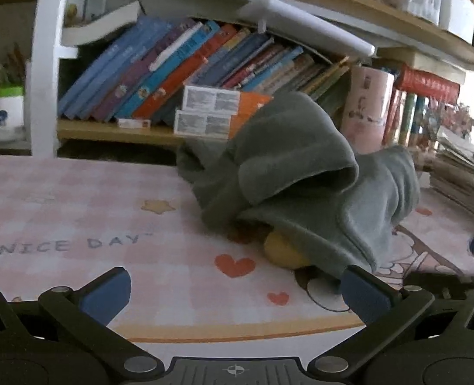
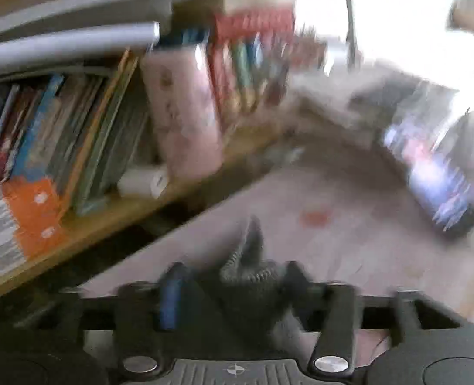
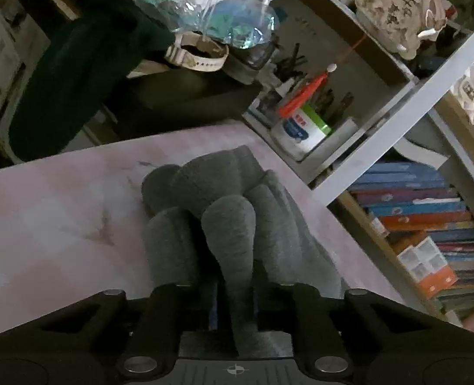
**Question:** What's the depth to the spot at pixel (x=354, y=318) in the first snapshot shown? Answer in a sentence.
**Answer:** It's 22.2 centimeters away.

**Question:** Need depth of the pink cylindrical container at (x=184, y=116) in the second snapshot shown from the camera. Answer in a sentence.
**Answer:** It's roughly 46.7 centimeters from the lens.

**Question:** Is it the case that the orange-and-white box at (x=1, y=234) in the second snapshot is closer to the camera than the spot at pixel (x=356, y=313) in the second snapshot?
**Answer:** no

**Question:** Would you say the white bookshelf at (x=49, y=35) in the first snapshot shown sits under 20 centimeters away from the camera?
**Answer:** no

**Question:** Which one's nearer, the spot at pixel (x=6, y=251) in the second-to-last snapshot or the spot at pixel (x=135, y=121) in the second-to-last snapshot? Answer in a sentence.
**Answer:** The spot at pixel (x=6, y=251) in the second-to-last snapshot is closer to the camera.

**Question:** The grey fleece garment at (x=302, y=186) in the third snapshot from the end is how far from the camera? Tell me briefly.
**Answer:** Somewhere near 27.2 centimeters.

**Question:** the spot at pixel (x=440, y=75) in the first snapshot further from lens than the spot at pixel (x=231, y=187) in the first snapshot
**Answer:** yes

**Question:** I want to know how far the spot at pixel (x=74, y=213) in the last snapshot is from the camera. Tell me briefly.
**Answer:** About 15.2 centimeters from the camera.

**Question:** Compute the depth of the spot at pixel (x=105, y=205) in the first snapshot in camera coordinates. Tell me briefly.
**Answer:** Somewhere near 33.5 centimeters.

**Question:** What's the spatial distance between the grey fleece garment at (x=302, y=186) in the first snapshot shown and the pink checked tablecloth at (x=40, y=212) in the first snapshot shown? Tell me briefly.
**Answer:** About 26.1 centimeters, straight-line.

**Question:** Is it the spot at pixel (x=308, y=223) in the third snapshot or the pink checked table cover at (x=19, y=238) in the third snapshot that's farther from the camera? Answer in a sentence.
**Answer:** The more distant is the spot at pixel (x=308, y=223) in the third snapshot.

